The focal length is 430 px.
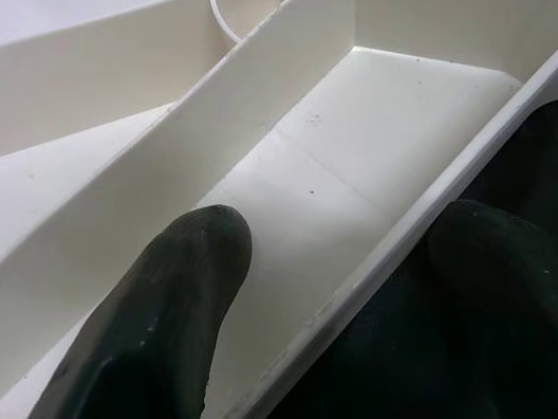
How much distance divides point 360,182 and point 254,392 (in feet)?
0.22

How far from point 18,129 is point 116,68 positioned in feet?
0.13

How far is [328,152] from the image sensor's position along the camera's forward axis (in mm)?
128

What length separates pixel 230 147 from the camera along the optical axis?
5.00 inches

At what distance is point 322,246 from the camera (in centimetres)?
11.4

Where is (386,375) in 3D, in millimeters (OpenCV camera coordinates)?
(23, 36, 93)

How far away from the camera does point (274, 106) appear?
13.1 centimetres

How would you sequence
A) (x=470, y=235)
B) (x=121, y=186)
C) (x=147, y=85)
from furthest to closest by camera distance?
(x=147, y=85) → (x=121, y=186) → (x=470, y=235)

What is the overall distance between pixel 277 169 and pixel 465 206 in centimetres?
5.8

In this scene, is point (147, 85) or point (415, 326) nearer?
point (415, 326)

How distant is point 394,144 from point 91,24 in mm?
97

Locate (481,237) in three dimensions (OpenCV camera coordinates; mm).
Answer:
(37, 5, 76)

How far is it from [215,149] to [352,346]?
0.06m

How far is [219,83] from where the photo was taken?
113 millimetres

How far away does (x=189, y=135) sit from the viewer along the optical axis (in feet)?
0.37

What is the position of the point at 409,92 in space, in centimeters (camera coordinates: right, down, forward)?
(4.1, -3.6, 13.1)

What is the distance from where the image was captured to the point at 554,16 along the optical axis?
10.5 centimetres

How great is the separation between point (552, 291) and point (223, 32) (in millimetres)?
108

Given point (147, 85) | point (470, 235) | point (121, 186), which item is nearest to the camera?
point (470, 235)

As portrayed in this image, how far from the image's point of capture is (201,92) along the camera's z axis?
110 millimetres

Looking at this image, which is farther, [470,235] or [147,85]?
[147,85]

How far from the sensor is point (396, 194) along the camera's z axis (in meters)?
0.12

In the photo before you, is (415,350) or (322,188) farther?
(322,188)
